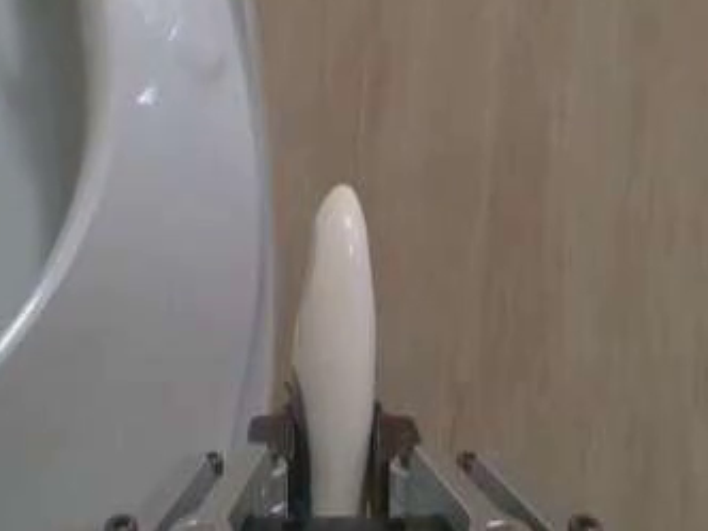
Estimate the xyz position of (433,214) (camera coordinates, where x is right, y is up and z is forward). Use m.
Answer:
(0.060, 0.031, 0.553)

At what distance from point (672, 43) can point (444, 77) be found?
16.5 centimetres

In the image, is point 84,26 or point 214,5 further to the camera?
point 214,5

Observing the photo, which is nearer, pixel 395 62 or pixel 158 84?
pixel 158 84

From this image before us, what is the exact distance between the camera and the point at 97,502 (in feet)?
0.76

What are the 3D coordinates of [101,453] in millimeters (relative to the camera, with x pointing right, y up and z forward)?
(-86, -47, 231)

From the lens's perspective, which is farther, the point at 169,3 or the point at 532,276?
the point at 532,276

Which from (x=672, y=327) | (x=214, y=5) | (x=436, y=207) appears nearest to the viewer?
(x=214, y=5)

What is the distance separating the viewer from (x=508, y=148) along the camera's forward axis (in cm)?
52.5

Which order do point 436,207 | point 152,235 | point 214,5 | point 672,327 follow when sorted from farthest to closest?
point 436,207 → point 672,327 → point 214,5 → point 152,235

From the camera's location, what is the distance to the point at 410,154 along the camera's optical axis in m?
0.57

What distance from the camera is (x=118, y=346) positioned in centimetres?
23.6

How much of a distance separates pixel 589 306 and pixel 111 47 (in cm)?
35.3

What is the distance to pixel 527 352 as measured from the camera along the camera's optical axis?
0.51 meters

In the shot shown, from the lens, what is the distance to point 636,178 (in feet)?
1.56

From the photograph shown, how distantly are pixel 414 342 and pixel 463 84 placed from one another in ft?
0.51

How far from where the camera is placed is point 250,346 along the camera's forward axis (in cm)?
29.3

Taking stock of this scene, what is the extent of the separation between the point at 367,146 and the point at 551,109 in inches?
6.10

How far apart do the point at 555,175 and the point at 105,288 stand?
35.9cm

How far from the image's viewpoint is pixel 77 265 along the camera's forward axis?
22.4 cm

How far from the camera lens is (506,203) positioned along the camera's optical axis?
0.52m

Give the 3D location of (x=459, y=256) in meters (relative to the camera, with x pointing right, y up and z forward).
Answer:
(0.078, 0.005, 0.540)

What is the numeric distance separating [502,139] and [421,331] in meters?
0.13
